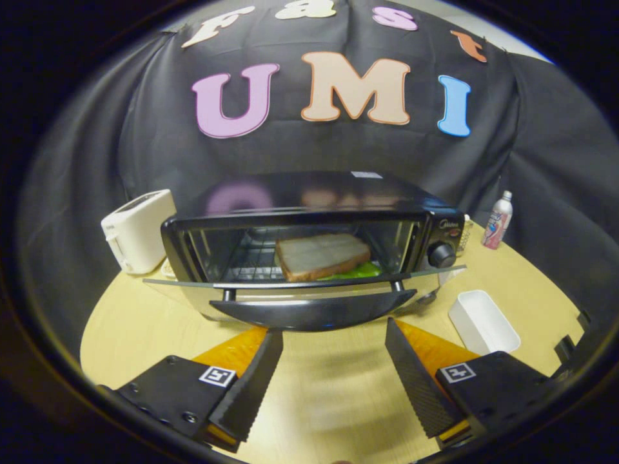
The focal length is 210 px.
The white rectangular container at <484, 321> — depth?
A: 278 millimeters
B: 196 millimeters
B
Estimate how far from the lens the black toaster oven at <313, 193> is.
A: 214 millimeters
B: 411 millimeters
A
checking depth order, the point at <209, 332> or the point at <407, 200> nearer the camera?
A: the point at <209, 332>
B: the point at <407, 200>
B
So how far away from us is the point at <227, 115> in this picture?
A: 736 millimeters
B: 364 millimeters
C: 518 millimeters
C
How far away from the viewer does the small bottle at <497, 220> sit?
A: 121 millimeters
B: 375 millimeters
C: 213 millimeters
B
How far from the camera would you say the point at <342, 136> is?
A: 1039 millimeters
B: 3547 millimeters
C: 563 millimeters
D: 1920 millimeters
C
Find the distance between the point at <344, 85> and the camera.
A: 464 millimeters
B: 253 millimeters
A
